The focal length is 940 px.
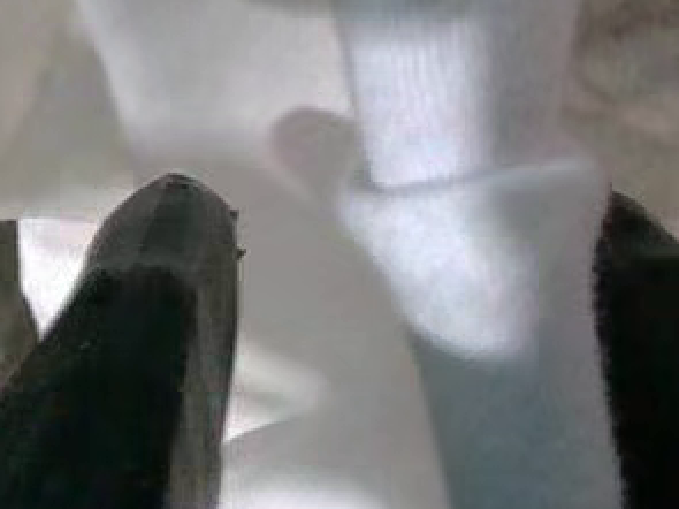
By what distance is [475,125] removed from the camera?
0.221ft

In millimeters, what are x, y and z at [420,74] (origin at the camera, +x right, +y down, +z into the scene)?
(6, -13, 68)

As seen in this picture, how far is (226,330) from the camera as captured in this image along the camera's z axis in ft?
0.24

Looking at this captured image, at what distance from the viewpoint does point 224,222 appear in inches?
2.83

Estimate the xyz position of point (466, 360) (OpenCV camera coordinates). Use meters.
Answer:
(0.009, 0.007, 0.066)

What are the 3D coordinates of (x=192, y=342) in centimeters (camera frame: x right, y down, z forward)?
(-1.0, 0.6, 6.6)

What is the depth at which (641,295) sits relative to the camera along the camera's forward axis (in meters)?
0.06

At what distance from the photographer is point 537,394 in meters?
0.06

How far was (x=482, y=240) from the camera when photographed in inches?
2.58

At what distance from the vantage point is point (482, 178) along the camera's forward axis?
67 mm

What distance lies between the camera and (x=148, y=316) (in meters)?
0.07

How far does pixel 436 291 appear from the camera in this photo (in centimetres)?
6.7
